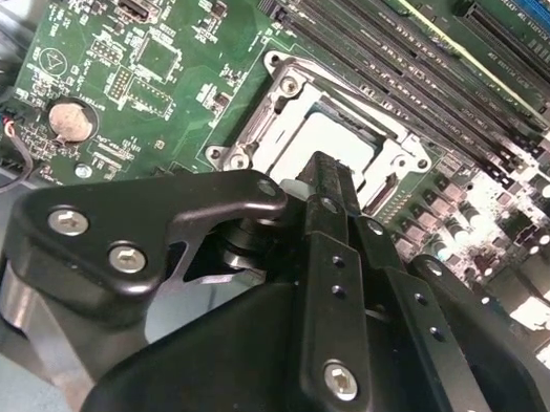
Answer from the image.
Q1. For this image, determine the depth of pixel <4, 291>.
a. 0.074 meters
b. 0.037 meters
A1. a

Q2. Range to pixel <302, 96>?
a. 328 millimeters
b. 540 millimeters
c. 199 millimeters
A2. c

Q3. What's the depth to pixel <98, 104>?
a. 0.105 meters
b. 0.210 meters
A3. b

